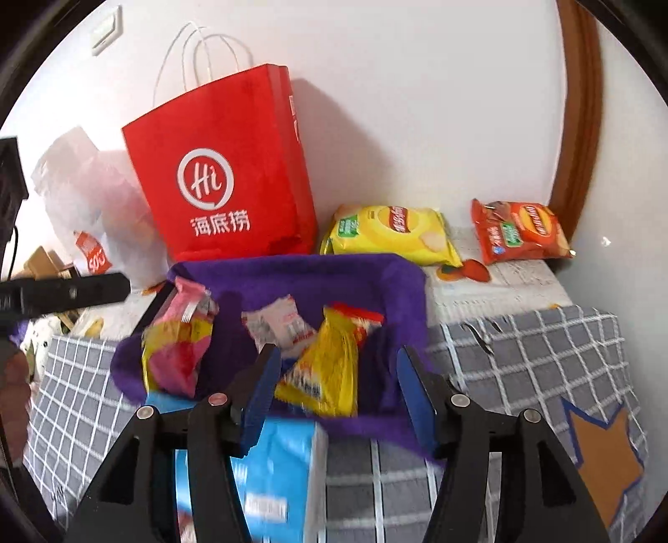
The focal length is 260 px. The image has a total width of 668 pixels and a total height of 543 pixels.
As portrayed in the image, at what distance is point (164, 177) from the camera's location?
0.260m

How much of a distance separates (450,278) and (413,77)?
289 mm

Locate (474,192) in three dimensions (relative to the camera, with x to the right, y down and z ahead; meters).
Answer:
(0.230, -0.157, 0.375)

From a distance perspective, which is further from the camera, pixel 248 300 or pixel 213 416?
pixel 248 300

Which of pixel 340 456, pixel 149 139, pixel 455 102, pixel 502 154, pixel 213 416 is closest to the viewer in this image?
pixel 213 416

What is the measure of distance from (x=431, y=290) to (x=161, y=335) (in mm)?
298

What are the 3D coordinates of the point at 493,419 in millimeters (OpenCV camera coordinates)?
(50, 44, 64)

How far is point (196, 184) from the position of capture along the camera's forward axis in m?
0.271

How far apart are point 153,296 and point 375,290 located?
1.177ft

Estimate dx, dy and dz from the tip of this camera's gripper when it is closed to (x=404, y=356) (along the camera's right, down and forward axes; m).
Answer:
(0.028, -0.005, -0.021)

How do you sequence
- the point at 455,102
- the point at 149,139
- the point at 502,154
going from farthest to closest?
the point at 502,154, the point at 455,102, the point at 149,139

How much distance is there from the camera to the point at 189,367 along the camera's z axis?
181mm

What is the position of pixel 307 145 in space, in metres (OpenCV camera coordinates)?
(-0.047, -0.205, 0.338)

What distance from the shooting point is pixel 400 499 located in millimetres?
139

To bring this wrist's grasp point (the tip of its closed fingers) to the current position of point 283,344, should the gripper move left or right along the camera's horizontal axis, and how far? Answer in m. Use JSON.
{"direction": "left", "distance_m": 0.055}

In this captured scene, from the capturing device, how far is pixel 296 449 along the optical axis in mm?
133

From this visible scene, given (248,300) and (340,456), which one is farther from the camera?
(248,300)

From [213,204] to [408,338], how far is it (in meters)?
0.278

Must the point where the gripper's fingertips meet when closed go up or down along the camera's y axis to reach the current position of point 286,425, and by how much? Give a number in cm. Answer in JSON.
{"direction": "down", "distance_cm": 5.4}

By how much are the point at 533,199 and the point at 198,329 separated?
1.869 feet

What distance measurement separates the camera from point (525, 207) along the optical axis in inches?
13.50

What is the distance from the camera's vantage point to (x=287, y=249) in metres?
0.331

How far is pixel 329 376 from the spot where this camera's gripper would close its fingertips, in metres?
0.053

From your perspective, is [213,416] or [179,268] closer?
[213,416]

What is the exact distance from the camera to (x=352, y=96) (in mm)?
286

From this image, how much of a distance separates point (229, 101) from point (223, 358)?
0.907 feet

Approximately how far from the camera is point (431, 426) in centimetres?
6.6
